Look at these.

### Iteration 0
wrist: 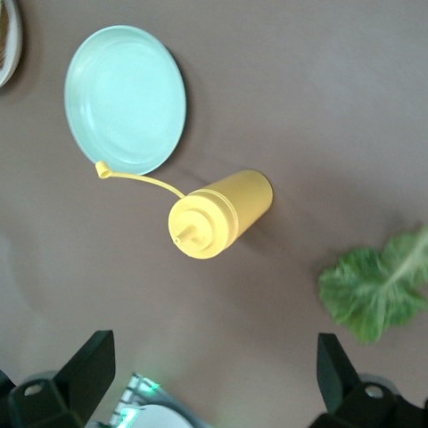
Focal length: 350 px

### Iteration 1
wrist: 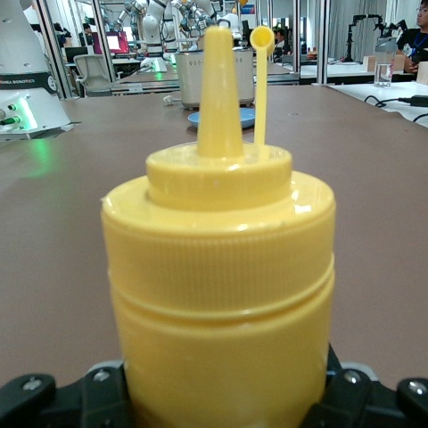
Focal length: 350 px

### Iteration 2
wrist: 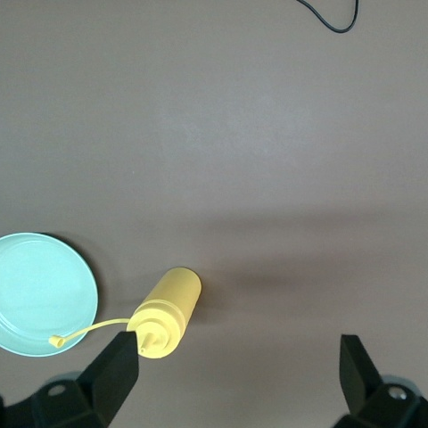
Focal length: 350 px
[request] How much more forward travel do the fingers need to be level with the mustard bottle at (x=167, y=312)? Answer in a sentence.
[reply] The axial distance from the jaws to the mustard bottle at (x=167, y=312) is 0.221 meters.
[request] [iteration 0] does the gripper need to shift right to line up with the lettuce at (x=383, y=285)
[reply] Yes
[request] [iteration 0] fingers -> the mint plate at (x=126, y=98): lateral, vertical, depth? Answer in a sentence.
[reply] The arm brings its fingertips to the mint plate at (x=126, y=98) by translating the gripper 0.151 meters left, 0.188 meters up and 0.352 meters forward.
